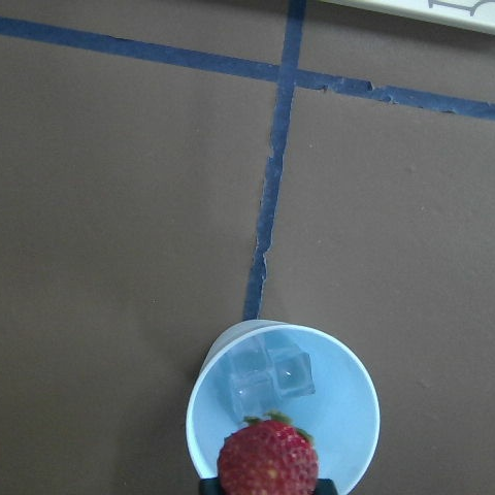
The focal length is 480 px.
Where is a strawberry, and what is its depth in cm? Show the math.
Location: (268, 458)
Edge pixels: (220, 453), (316, 453)
Span in pixels = 316 - 220 = 96 px
Physical span ≈ 3.0 cm
Depth = focal length · physical span / span in pixels = 480 · 3.0 / 96 = 15.0 cm
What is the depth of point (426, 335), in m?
0.276
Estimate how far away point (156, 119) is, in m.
0.264
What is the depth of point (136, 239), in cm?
26.3
